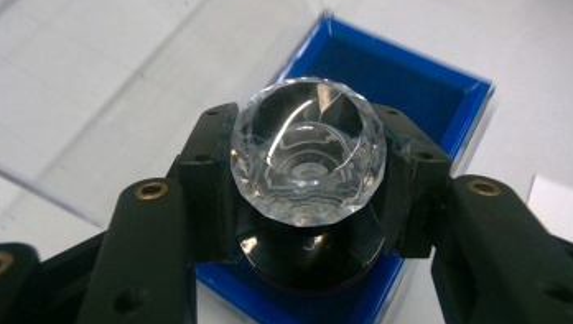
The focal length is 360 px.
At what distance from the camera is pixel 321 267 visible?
0.352 feet

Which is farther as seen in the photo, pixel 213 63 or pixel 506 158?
pixel 213 63

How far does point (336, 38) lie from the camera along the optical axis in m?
0.170

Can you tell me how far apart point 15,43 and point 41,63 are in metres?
0.026

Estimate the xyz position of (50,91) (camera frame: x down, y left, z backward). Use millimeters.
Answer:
(-38, 126, -186)

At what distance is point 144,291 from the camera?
5.2 centimetres

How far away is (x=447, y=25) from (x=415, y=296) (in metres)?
0.138

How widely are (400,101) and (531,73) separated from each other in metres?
0.074

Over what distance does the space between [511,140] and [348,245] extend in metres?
0.103

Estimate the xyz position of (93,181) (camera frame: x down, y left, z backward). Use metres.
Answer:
(0.009, 0.091, -0.164)

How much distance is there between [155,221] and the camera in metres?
0.067

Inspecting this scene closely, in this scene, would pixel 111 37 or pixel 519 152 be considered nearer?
pixel 519 152

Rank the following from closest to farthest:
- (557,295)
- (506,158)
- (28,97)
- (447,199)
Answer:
(557,295), (447,199), (506,158), (28,97)

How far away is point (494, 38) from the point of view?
0.183 meters

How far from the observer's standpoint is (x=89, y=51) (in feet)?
0.640

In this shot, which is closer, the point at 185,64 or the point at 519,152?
the point at 519,152

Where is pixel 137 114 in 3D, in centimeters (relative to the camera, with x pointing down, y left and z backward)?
(-2.4, 7.5, -17.7)

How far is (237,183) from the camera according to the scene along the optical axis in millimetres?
93

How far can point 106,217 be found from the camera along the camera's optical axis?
157 mm

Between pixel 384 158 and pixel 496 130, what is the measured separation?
9.8 centimetres

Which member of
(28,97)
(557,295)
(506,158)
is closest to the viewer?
(557,295)

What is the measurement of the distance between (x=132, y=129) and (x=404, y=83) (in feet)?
0.429

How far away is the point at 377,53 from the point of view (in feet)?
0.543
